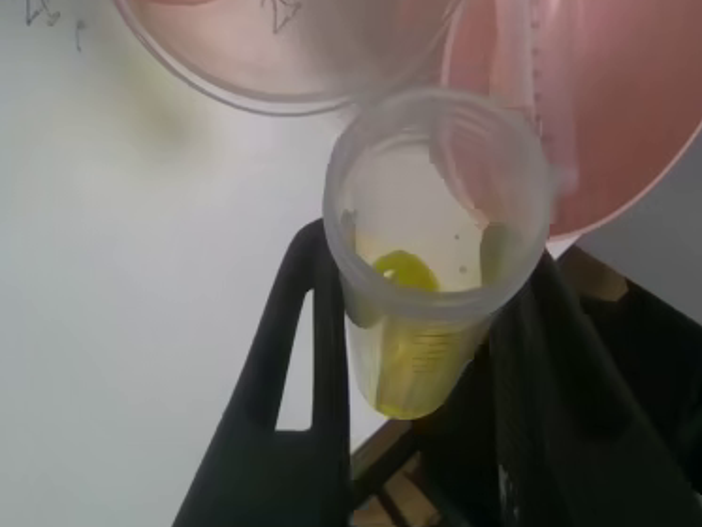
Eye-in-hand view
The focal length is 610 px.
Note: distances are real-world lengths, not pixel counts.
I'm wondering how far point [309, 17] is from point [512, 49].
around 3.6 inches
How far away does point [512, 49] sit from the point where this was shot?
around 10.4 inches
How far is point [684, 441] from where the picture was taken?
around 34.6 inches
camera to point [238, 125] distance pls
around 9.3 inches
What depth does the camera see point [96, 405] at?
around 10.6 inches
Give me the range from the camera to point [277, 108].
around 9.5 inches
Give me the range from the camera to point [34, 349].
around 9.5 inches
